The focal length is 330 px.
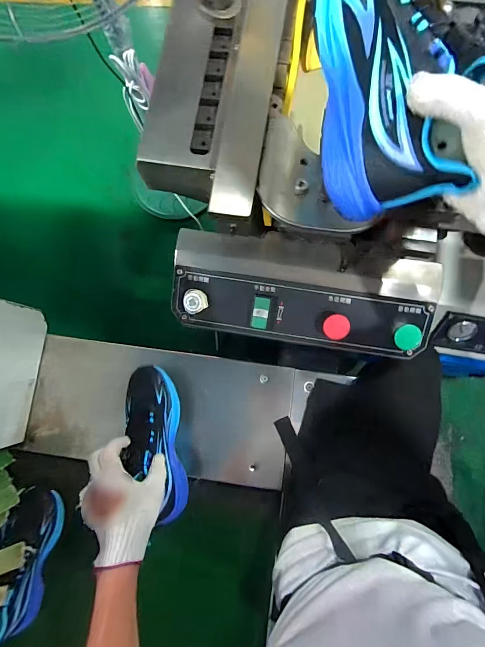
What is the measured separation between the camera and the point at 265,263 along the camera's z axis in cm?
58.8

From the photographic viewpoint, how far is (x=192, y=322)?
56.4 centimetres

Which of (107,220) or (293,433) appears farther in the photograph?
(107,220)

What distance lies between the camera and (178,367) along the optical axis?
689 mm

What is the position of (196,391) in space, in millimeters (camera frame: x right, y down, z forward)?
(-95, 140, 689)

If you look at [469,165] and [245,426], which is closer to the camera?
[469,165]

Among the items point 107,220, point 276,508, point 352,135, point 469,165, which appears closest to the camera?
point 469,165

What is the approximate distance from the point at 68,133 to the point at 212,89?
4.491 feet

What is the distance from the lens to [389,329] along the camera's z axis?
0.545 meters

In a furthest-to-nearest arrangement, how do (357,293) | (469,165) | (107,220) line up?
(107,220), (357,293), (469,165)

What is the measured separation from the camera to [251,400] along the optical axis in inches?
26.75

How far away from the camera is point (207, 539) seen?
627mm

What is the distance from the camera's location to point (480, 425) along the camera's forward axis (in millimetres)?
1278

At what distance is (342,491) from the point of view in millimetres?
554

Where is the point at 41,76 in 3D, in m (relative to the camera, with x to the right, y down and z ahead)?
(-0.831, -1.025, 1.383)

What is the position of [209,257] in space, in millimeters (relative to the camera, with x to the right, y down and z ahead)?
(-57, -112, 564)

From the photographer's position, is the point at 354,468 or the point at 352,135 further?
the point at 354,468

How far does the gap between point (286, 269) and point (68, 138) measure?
1480 mm

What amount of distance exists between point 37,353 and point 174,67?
0.569 metres

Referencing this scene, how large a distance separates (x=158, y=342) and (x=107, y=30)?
84.8 cm

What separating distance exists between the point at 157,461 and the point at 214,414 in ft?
0.600

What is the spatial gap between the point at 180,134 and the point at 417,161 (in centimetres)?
33.1

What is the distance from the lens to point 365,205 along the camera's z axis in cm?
31.9
